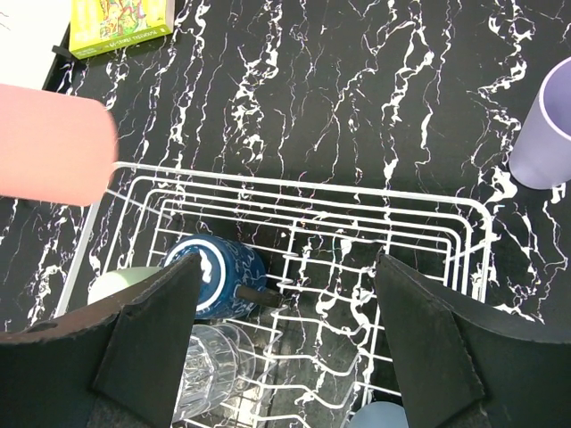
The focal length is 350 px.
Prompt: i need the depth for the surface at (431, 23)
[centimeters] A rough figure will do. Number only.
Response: 47

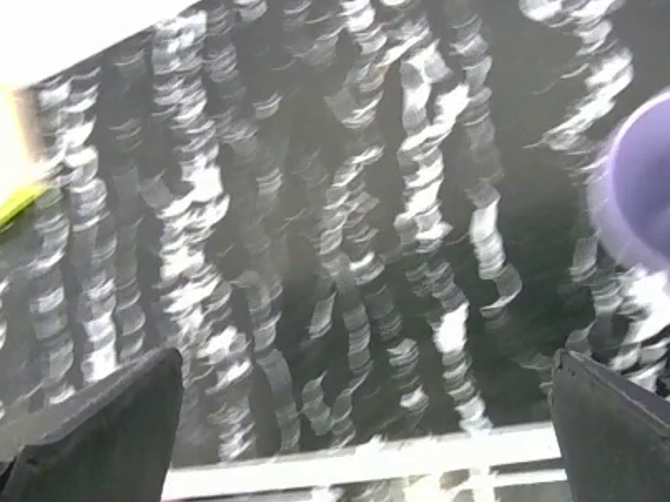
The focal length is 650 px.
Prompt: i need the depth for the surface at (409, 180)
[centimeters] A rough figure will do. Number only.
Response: 47

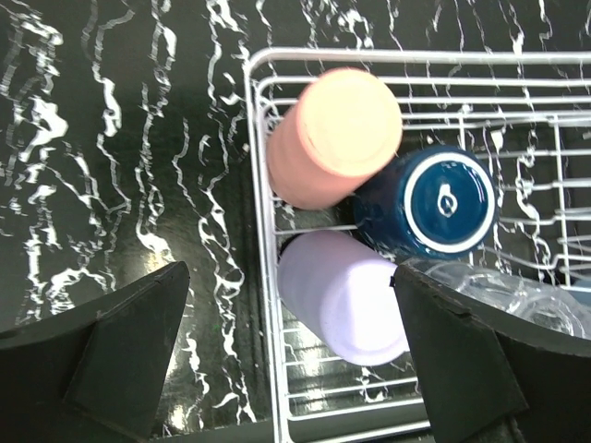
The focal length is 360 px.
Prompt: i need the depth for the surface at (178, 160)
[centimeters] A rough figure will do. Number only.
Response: 33

